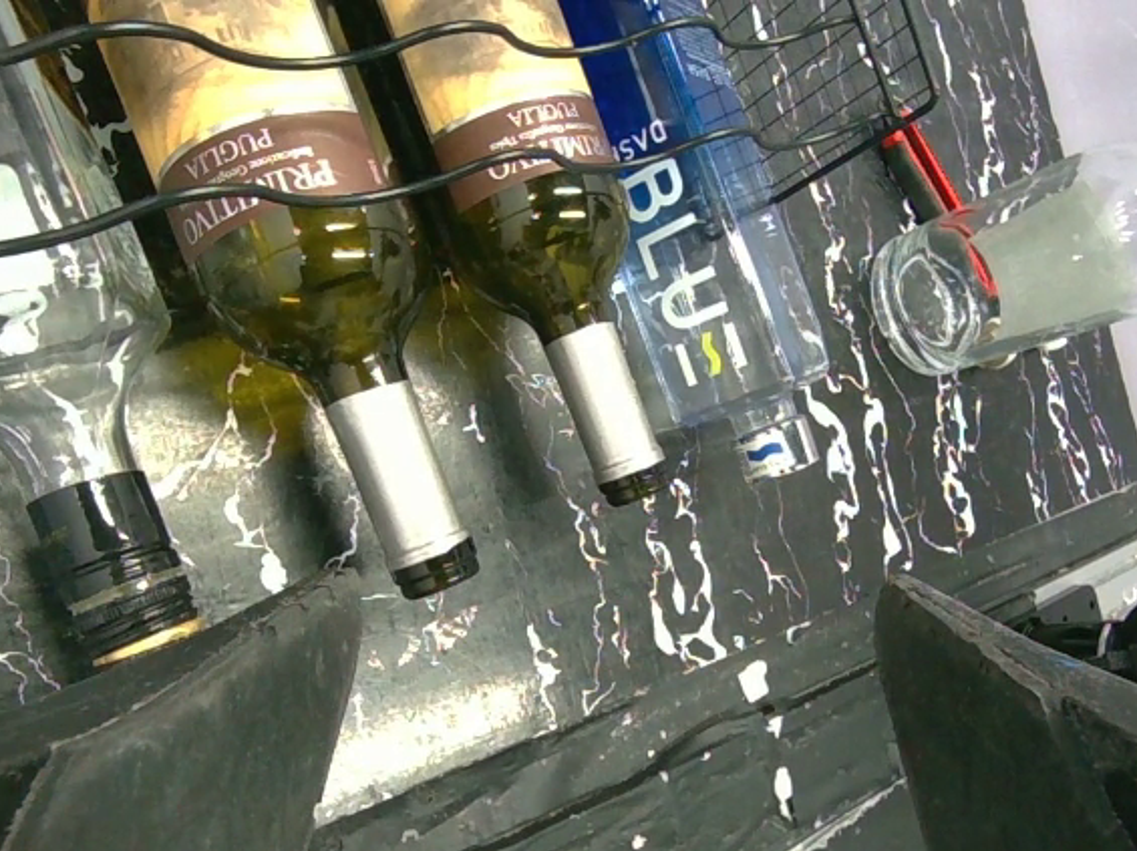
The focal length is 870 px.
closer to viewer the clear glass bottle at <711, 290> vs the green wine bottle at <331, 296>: The green wine bottle
